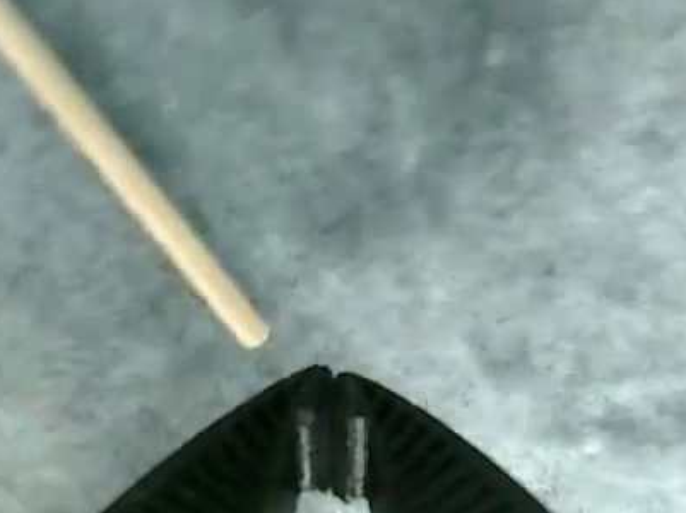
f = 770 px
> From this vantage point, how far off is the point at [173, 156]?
0.135m
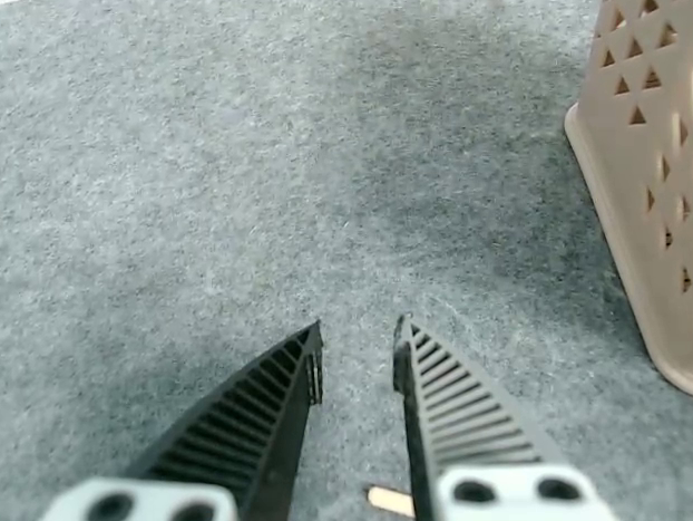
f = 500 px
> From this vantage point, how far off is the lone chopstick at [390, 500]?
0.160m
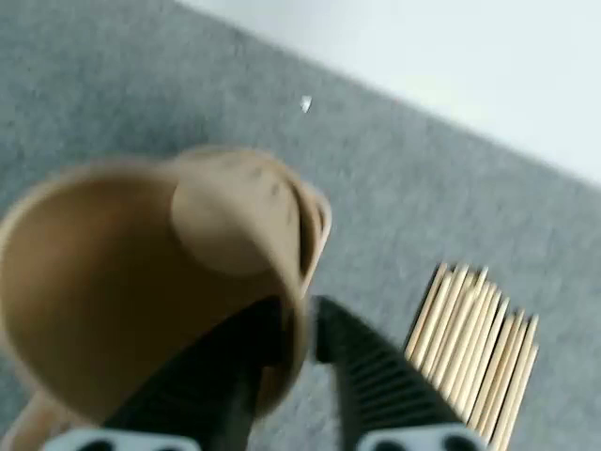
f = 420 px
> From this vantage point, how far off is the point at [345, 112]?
0.394m
